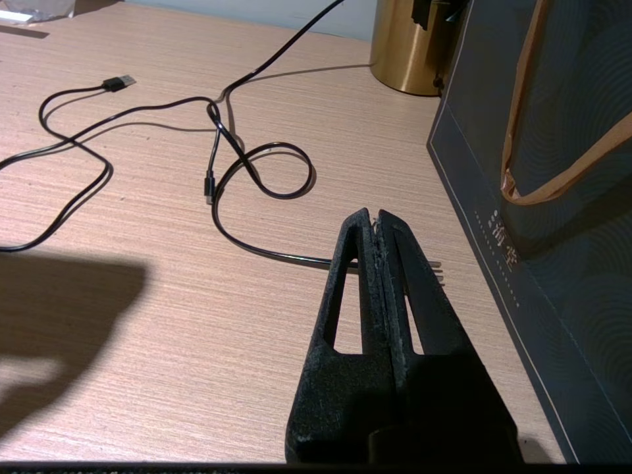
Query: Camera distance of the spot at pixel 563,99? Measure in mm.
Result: 220 mm.
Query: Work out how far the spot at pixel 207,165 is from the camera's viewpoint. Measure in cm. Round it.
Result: 39 cm.
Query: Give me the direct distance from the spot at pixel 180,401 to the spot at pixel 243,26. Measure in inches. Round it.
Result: 19 in.
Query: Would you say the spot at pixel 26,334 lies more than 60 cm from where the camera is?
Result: Nope.
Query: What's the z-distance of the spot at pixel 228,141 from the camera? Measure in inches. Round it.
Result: 16 in.
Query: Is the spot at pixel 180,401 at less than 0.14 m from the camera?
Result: Nope.
